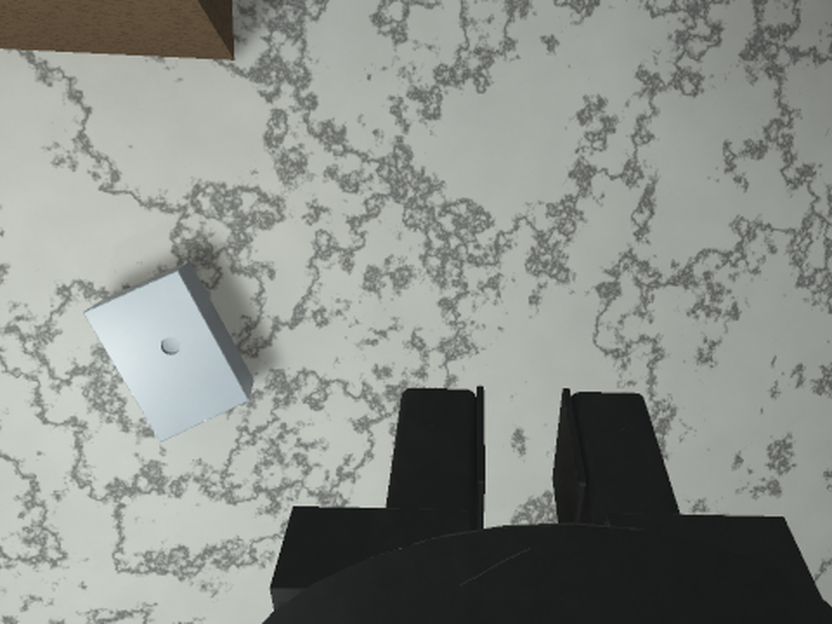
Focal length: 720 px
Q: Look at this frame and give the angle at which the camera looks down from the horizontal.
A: 76 degrees
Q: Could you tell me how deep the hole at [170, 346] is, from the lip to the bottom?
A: 0.4cm
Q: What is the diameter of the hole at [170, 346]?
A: 0.9cm
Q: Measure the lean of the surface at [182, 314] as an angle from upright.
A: 90 degrees
